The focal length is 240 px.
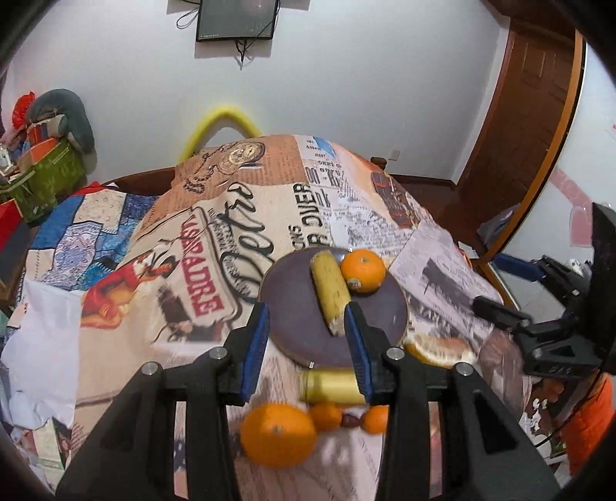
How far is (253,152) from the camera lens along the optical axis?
543mm

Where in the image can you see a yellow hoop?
(221, 127)

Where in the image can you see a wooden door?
[531,116]

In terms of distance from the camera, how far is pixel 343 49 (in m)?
1.01

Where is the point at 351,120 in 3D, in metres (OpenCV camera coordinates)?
(0.281, -0.851, 1.396)

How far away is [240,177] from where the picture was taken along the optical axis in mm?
469

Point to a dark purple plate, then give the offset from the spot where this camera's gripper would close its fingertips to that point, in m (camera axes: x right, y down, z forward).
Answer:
(292, 308), offset (-0.020, 0.040, 0.157)

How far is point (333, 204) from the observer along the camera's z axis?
0.50 metres

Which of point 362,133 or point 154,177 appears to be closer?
point 154,177

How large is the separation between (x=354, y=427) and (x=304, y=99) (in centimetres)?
148.5

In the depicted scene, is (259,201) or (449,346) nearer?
(449,346)

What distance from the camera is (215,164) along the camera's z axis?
0.54 meters

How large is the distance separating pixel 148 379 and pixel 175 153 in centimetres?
149.9

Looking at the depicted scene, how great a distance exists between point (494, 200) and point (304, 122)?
5.643 ft

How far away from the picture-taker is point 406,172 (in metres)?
1.87

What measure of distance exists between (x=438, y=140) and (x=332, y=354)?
82.41 inches

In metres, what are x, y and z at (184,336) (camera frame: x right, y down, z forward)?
(-0.139, 0.098, 0.226)

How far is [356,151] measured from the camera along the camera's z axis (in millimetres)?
1592

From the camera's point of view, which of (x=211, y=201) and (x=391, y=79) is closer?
(x=211, y=201)

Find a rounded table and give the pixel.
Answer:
[215,216]

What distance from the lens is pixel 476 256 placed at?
4.532 ft
